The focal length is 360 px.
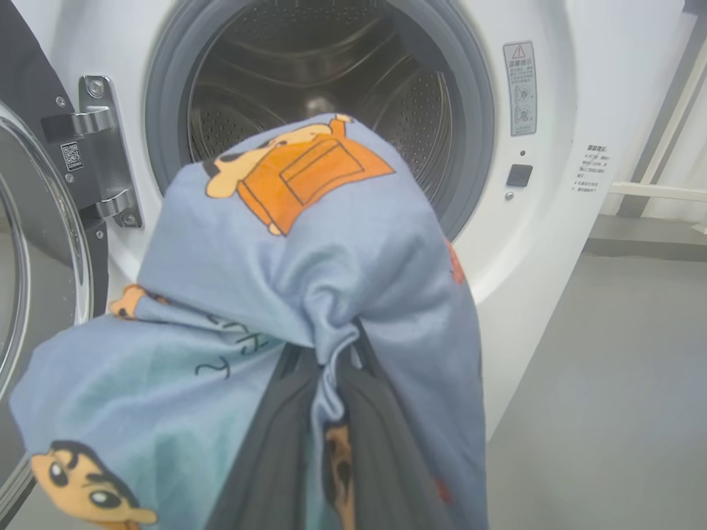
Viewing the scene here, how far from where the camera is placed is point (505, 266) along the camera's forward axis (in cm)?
42.1

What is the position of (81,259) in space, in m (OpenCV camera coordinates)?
(-0.162, -0.003, 0.205)

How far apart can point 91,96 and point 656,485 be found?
3.019 ft

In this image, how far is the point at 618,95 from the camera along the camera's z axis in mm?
328

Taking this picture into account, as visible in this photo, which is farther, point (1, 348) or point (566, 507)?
point (566, 507)

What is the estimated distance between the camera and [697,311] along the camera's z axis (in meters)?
1.027

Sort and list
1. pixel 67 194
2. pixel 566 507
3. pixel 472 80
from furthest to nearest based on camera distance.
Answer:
pixel 566 507
pixel 472 80
pixel 67 194

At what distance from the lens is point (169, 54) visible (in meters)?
0.286

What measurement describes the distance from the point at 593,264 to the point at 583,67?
109.3 centimetres

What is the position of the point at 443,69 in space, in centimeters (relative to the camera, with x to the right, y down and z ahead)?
(8.1, -17.8, 32.6)

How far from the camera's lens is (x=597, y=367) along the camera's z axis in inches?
32.02

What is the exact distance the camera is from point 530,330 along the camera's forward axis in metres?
0.473

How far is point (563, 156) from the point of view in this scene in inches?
14.16

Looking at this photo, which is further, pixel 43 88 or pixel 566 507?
pixel 566 507

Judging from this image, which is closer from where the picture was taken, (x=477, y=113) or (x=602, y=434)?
(x=477, y=113)

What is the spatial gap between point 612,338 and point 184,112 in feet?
3.374

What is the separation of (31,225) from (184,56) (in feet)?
0.594

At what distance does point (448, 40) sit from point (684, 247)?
1.478m

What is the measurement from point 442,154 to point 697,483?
700 millimetres

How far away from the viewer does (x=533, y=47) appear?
0.315m

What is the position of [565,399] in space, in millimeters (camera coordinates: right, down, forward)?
(415, 263, 729)

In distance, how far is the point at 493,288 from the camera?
0.430m

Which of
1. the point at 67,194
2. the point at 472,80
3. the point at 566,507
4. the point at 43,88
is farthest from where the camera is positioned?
the point at 566,507
